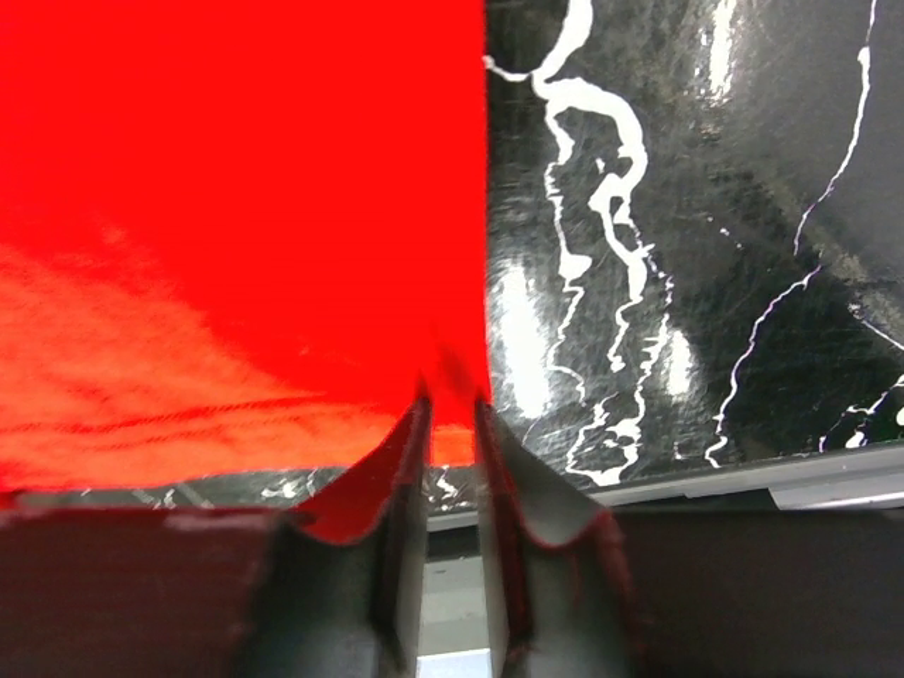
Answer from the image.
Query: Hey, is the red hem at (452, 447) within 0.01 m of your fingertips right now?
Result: no
